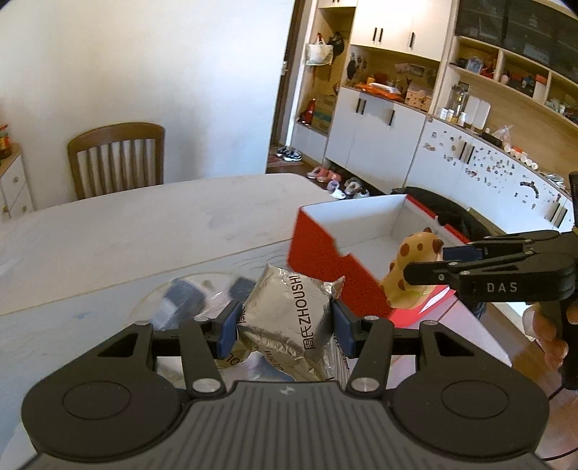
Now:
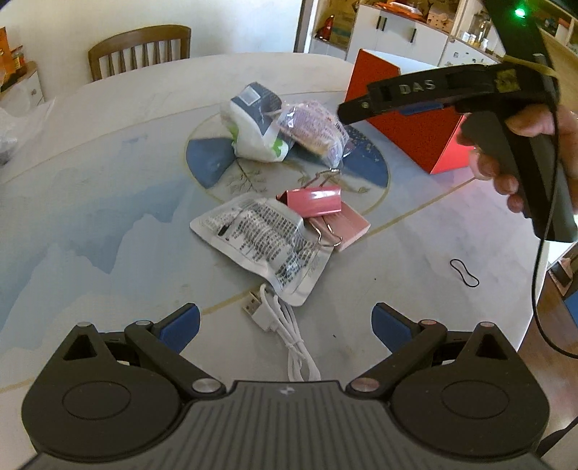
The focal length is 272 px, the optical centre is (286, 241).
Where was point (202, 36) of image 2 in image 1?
[177, 133]
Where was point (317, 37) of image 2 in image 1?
[299, 121]
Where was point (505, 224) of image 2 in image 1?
hidden
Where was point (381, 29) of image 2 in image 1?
[361, 113]
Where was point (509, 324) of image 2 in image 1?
out of view
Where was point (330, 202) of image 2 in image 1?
hidden
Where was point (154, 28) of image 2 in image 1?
[130, 124]
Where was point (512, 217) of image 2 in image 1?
hidden
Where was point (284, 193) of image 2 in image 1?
hidden
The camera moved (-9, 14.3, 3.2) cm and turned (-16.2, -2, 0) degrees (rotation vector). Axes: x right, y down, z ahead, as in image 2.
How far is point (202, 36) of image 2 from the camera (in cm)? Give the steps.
In image 1: (177, 133)
Lens distortion: too large to triangulate
Estimated depth ≈ 93.4 cm
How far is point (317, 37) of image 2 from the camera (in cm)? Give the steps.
In image 1: (299, 121)
Lens distortion: too large to triangulate
Estimated depth ≈ 242.5 cm
